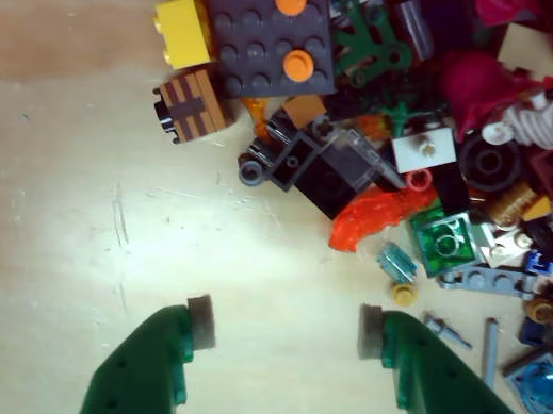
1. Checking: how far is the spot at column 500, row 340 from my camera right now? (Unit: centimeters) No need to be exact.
18 cm
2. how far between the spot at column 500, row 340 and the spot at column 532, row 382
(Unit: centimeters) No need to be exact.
3 cm
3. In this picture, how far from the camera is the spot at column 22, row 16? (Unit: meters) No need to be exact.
0.18 m
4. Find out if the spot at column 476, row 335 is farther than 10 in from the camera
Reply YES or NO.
NO
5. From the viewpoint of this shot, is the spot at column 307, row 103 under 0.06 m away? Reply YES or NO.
NO
